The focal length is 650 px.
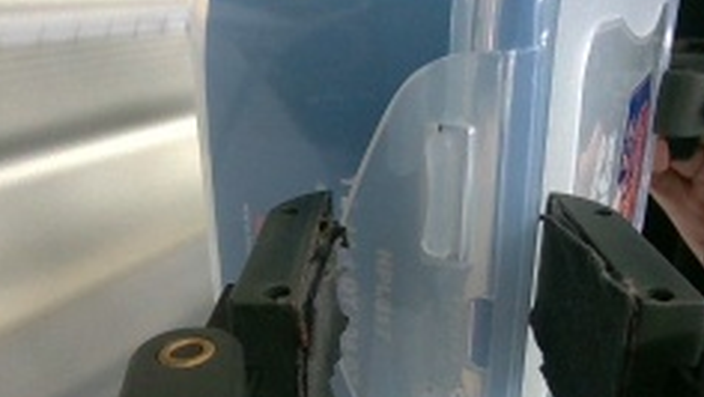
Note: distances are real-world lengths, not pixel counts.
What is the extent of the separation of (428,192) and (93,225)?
0.266 m

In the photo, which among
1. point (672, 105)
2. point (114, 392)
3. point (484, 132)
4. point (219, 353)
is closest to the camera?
point (219, 353)

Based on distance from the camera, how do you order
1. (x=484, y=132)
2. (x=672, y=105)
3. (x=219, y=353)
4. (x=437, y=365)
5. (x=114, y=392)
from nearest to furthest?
(x=219, y=353) < (x=484, y=132) < (x=437, y=365) < (x=672, y=105) < (x=114, y=392)

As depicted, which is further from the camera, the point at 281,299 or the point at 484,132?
the point at 484,132

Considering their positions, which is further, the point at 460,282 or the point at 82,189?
the point at 82,189

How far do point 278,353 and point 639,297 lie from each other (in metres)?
0.044

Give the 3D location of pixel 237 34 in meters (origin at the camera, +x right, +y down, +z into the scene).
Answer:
(-0.027, -0.039, 0.159)

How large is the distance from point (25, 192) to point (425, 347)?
0.267 metres

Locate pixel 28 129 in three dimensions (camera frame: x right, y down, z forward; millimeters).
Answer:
(-172, -36, 353)

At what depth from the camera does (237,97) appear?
0.165 m

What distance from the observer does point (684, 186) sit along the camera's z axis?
33.1 centimetres

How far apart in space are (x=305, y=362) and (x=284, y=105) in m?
0.085

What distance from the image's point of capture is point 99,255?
0.330 m

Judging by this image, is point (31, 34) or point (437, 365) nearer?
point (437, 365)

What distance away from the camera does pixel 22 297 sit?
29.3 cm

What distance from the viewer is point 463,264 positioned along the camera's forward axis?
114mm

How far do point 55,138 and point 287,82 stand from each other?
0.254 metres

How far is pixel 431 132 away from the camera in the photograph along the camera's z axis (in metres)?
0.114

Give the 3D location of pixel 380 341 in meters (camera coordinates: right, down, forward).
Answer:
(0.006, 0.032, 0.141)

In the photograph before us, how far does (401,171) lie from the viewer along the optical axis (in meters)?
0.123

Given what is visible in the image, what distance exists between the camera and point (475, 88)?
0.103 metres

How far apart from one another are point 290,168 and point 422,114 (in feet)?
0.175

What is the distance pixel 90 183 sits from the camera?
1.164 ft
